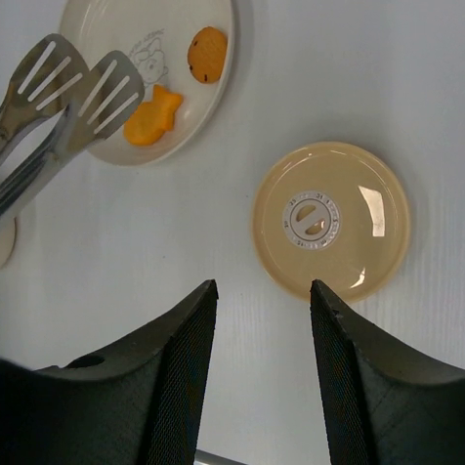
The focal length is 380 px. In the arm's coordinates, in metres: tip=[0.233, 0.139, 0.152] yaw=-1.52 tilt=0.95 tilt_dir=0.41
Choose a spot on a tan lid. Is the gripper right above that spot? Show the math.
Tan lid: pixel (332, 210)
Spot straight below the gripper: (345, 262)
Offset right in the picture ≈ -0.009 m
Offset up in the picture ≈ 0.037 m
Picture right, in the arm's axes = (cos(yaw), sin(yaw)) = (cos(-1.52), sin(-1.52)) = (0.051, -0.999)
Picture up, in the arm's axes = (-sin(yaw), cos(yaw)) = (0.999, 0.051)
Move = offset right × picture right + offset up × picture up = -0.009 × (0.051, -0.999) + 0.037 × (0.999, 0.051) = (0.037, 0.011) m
Target = tip + move = (0.233, 0.139) + (0.037, 0.011) = (0.270, 0.150) m
Length of the move = √(0.037² + 0.011²) = 0.039 m
Lined up (within 0.02 m)? 0.039 ≥ 0.02, so no
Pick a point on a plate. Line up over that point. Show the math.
Plate: pixel (154, 29)
Spot straight below the gripper: (345, 262)
Offset right in the picture ≈ -0.173 m
Offset up in the picture ≈ 0.200 m
Picture right, in the arm's axes = (cos(yaw), sin(yaw)) = (cos(-1.52), sin(-1.52)) = (0.051, -0.999)
Picture up, in the arm's axes = (-sin(yaw), cos(yaw)) = (0.999, 0.051)
Move = offset right × picture right + offset up × picture up = -0.173 × (0.051, -0.999) + 0.200 × (0.999, 0.051) = (0.191, 0.183) m
Target = tip + move = (0.233, 0.139) + (0.191, 0.183) = (0.424, 0.322) m
Length of the move = √(0.191² + 0.183²) = 0.265 m
Lined up already (within 0.02 m)? 0.265 ≥ 0.02, so no
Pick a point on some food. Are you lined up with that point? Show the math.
Food: pixel (208, 47)
Spot straight below the gripper: (345, 262)
Offset right in the picture ≈ -0.111 m
Offset up in the picture ≈ 0.169 m
Picture right, in the arm's axes = (cos(yaw), sin(yaw)) = (cos(-1.52), sin(-1.52)) = (0.051, -0.999)
Picture up, in the arm's axes = (-sin(yaw), cos(yaw)) = (0.999, 0.051)
Move = offset right × picture right + offset up × picture up = -0.111 × (0.051, -0.999) + 0.169 × (0.999, 0.051) = (0.163, 0.120) m
Target = tip + move = (0.233, 0.139) + (0.163, 0.120) = (0.396, 0.259) m
Length of the move = √(0.163² + 0.120²) = 0.202 m
Lined up (within 0.02 m)? 0.202 ≥ 0.02, so no
